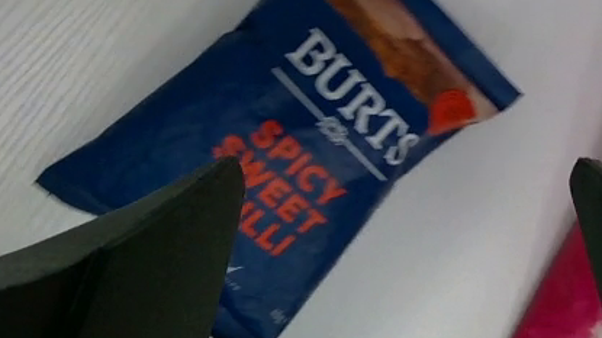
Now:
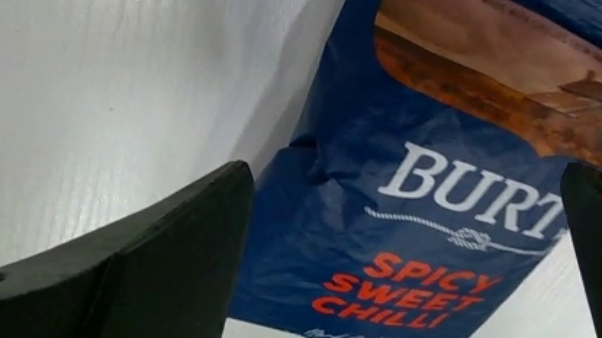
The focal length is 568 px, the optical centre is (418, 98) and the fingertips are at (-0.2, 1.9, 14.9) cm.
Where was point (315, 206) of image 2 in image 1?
[237, 50]
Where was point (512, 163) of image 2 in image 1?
[370, 72]
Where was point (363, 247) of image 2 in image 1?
[260, 104]
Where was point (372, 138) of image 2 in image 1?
[292, 18]
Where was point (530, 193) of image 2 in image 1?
[378, 102]
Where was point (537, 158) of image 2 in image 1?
[385, 76]
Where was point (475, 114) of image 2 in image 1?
[353, 28]
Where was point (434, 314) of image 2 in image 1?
[283, 229]
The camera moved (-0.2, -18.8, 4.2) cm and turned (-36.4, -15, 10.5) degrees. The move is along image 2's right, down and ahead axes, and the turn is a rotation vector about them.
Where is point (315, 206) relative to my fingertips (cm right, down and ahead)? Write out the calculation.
Match in image 1: (237, 50)
Lens distortion: small
Corrected for the turn = (237, 50) rotated by (36.4, 15, -10.5) degrees = (321, -348)
Disparity in y = -348 - 206 = -554 px
Pixels from centre = -348 - 98 = -446 px
Depth = (focal length × move down - pixels from centre × move ahead) / disparity = (568 × (-18.8) - (-446) × 4.2) / (-554) = (-10678.4 - (-1873.2)) / (-554) = -8805.2 / (-554) = 15.9 cm
Right of the camera = (x - centre x) × depth / focal length = (315 - 418) × 15.9 / 568 = -2.9 cm
Down from the camera = (y - centre y) × depth / focal length = (206 - 98) × 15.9 / 568 = 3.0 cm
Offset = (right, down, depth) - fingertips = (-2.9, 3.0, 15.9) - (-0.2, 1.9, 14.9) = (-2.7, 1.1, 1.0) cm
Would the fingertips close on that exact spot? maybe
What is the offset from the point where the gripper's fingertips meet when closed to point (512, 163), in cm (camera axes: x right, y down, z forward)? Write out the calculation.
Match in image 1: (370, 72)
Lens distortion: small
Corrected for the turn = (370, 72) rotated by (36.4, 15, -10.5) degrees = (486, -368)
Disparity in y = -368 - 163 = -531 px
Pixels from centre = -368 - 98 = -466 px
Depth = (focal length × move down - pixels from centre × move ahead) / disparity = (568 × (-18.8) - (-466) × 4.2) / (-531) = (-10678.4 - (-1957.2)) / (-531) = -8721.2 / (-531) = 16.4 cm
Right of the camera = (x - centre x) × depth / focal length = (512 - 418) × 16.4 / 568 = 2.7 cm
Down from the camera = (y - centre y) × depth / focal length = (163 - 98) × 16.4 / 568 = 1.9 cm
Offset = (right, down, depth) - fingertips = (2.7, 1.9, 16.4) - (-0.2, 1.9, 14.9) = (2.9, 0.0, 1.5) cm
Would the fingertips close on that exact spot? maybe
